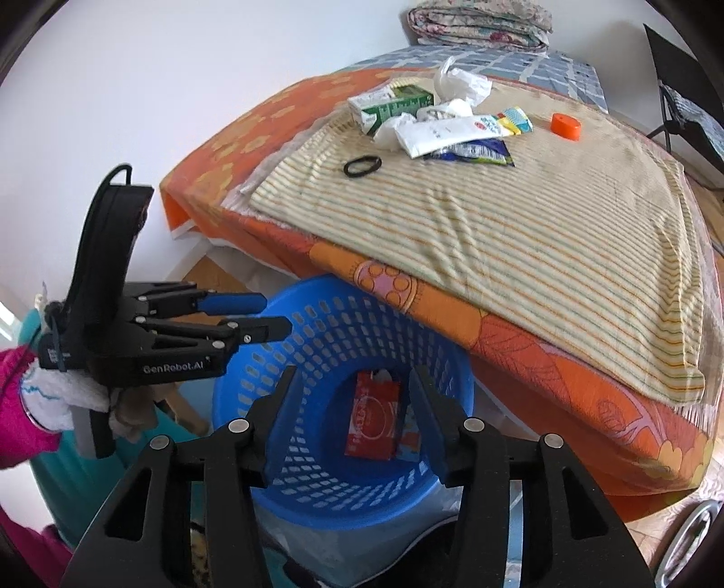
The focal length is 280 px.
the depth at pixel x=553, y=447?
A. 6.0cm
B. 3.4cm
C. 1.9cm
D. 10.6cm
A. 6.0cm
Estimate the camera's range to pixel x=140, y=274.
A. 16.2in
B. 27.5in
B. 27.5in
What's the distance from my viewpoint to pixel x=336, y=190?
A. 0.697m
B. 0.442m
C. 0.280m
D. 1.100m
C. 0.280m
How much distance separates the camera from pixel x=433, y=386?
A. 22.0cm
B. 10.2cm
B. 10.2cm
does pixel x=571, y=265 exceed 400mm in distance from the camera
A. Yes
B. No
B. No
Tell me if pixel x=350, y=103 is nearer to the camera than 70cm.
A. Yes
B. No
A. Yes
